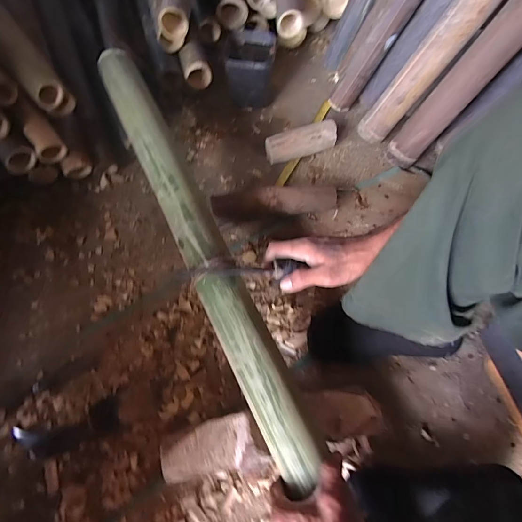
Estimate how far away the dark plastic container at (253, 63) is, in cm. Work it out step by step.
Edges: (252, 29), (244, 107)
True size ≈ 18.5 cm
Size in pixels = √((252 - 244)² + (107 - 29)²) = 78 px
Focal length ≈ 340 px
Depth = focal length · true size / size in pixels = 340 · 18.5 / 78 = 80.6 cm
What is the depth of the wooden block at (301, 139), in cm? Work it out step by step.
Edges: (265, 152), (337, 132)
True size ≈ 16.5 cm
Size in pixels = √((337 - 265)² + (152 - 132)²) = 75 px
Depth = focal length · true size / size in pixels = 340 · 16.5 / 75 = 74.8 cm
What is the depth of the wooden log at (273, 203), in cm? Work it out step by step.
Edges: (211, 208), (337, 193)
True size ≈ 25.8 cm
Size in pixels = √((337 - 211)² + (208 - 193)²) = 127 px
Depth = focal length · true size / size in pixels = 340 · 25.8 / 127 = 69.1 cm
